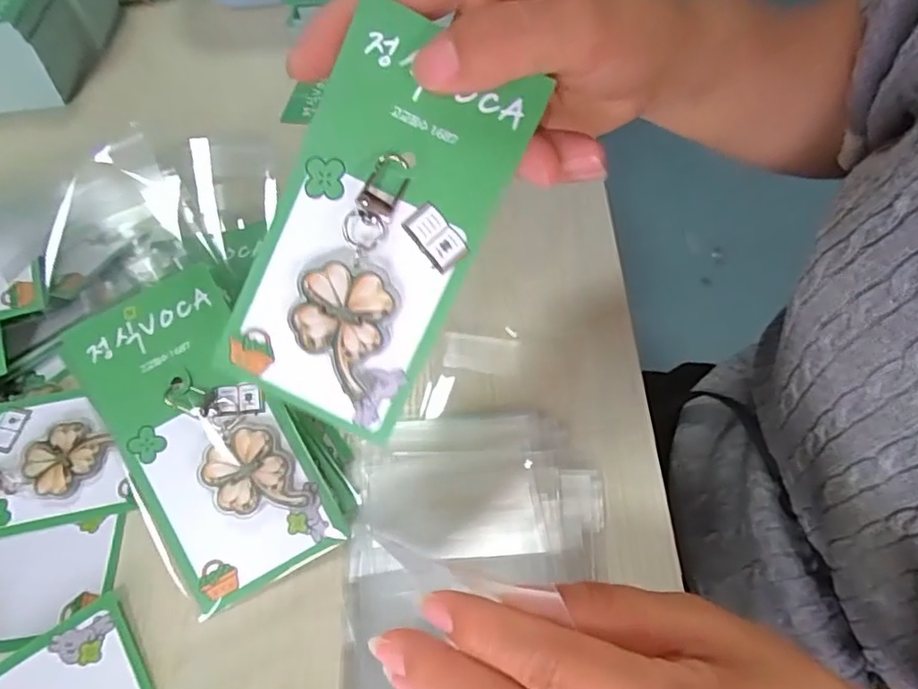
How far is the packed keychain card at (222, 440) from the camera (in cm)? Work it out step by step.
Edges: (127, 298), (278, 580)
Physical size ≈ 13.1 cm
Apparent size = √((278 − 127)² + (580 − 298)²) = 320 px
Focal length ≈ 590 px
Distance from the camera = focal length × physical size / apparent size = 590 × 13.1 / 320 = 24.2 cm
